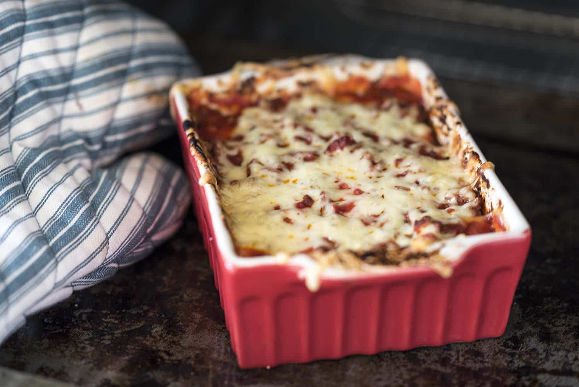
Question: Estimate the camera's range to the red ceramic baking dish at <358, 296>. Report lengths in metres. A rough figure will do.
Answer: Its depth is about 0.45 m.

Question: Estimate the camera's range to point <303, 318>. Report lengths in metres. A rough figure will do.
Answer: Its depth is about 0.45 m.

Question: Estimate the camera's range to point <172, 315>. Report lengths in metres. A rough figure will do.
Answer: Its depth is about 0.50 m.

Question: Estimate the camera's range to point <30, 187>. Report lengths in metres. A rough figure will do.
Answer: Its depth is about 0.50 m.

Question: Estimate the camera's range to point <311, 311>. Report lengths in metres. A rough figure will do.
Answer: Its depth is about 0.45 m.

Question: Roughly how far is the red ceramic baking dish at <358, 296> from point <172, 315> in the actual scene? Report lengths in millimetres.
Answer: Estimated: 111 mm.

